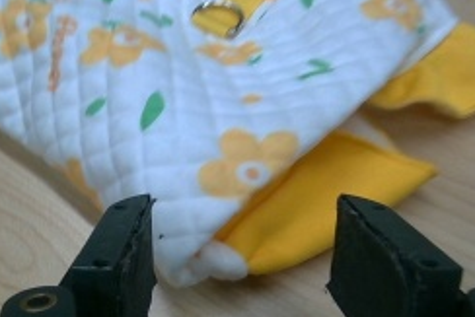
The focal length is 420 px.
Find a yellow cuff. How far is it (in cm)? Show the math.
Position in the image: (464, 74)
Edges: (421, 61), (466, 115)
Size in the image = sqrt((466 - 421)^2 + (115 - 61)^2) = 70 px
Physical size: about 2.8 cm
Distance from the camera = focal length * physical size / size in the image = 420 * 2.8 / 70 = 16.8 cm
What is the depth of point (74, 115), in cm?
14.5
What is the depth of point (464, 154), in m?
0.164
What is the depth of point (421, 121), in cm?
17.5
